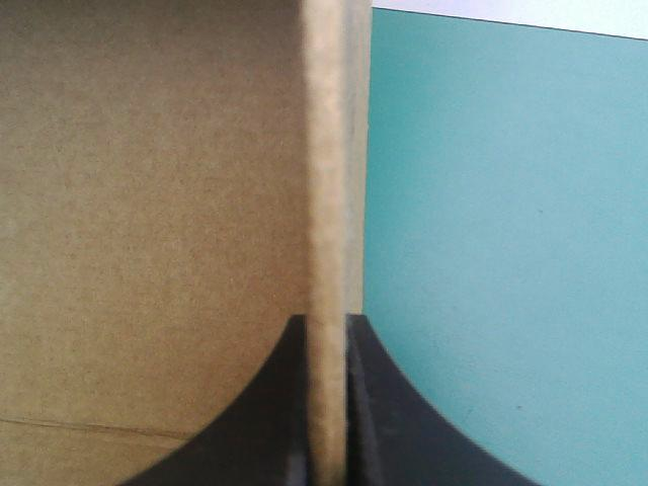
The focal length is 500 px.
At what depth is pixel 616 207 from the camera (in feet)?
1.456

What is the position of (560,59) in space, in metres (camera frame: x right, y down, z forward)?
(0.241, -0.163, 0.512)

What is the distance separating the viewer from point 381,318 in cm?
44.9

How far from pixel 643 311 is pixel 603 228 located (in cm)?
7.5

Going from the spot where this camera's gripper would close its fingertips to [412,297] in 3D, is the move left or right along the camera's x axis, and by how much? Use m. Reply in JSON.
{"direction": "right", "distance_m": 0.079}

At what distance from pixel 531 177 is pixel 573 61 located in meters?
0.138

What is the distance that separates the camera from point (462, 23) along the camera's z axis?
0.560 m

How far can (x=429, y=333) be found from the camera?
435 millimetres

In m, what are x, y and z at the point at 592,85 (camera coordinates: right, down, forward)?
(0.264, -0.131, 0.493)

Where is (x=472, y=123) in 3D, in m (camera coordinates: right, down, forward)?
(0.151, -0.098, 0.508)

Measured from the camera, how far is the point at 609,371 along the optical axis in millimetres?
394

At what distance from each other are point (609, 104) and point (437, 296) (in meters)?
0.249

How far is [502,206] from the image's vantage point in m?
0.466

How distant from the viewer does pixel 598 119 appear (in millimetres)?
478

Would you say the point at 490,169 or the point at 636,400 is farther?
the point at 490,169

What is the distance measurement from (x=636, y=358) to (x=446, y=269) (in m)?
0.159

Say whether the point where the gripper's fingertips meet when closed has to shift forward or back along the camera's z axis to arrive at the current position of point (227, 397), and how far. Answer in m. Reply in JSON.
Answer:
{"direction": "forward", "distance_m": 0.061}

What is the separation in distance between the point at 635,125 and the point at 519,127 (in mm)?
100

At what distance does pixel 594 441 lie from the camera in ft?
1.238

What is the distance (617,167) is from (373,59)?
27.3 centimetres

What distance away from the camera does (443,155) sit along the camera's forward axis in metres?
0.500

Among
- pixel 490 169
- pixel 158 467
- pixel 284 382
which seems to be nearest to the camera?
pixel 158 467

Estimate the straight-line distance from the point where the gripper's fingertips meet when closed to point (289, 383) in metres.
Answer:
0.037

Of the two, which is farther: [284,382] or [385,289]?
[385,289]

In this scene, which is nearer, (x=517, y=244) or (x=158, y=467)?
(x=158, y=467)

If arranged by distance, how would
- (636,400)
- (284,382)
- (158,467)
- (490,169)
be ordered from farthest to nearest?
1. (490,169)
2. (636,400)
3. (284,382)
4. (158,467)

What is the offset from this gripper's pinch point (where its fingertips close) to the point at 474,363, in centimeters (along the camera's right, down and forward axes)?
(12.4, 8.8, 29.5)
